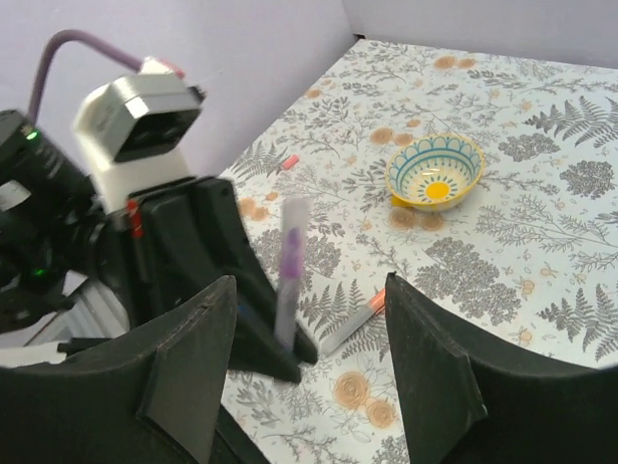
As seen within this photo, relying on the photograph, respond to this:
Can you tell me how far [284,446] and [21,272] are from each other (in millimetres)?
311

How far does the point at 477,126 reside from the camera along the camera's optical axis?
59.4 centimetres

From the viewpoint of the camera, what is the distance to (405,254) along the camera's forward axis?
50.9 cm

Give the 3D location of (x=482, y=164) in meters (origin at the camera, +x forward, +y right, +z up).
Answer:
(0.480, 0.212, 0.083)

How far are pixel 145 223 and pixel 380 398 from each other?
0.325 meters

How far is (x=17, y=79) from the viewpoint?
1.751 ft

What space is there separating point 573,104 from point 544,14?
6.04 inches

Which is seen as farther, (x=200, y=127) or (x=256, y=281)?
(x=200, y=127)

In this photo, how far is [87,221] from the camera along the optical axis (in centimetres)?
25.5

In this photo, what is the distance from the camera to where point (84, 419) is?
55 millimetres

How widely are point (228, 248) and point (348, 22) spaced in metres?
0.816

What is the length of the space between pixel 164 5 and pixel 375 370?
617 mm

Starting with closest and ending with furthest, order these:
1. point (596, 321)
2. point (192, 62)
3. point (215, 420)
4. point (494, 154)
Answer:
point (215, 420), point (596, 321), point (494, 154), point (192, 62)

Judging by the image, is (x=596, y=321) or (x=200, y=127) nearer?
(x=596, y=321)

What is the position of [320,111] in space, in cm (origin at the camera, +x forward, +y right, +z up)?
(76.3, 2.2, 23.2)

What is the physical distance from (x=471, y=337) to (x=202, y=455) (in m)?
0.076

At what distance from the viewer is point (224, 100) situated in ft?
2.461

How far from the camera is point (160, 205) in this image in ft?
0.653

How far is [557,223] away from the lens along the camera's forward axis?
1.501ft

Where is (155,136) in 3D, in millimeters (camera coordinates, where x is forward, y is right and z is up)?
(200, -78, 48)

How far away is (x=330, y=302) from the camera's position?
509mm

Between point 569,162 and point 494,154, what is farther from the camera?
point 494,154

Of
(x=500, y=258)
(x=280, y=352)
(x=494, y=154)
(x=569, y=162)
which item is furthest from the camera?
(x=494, y=154)
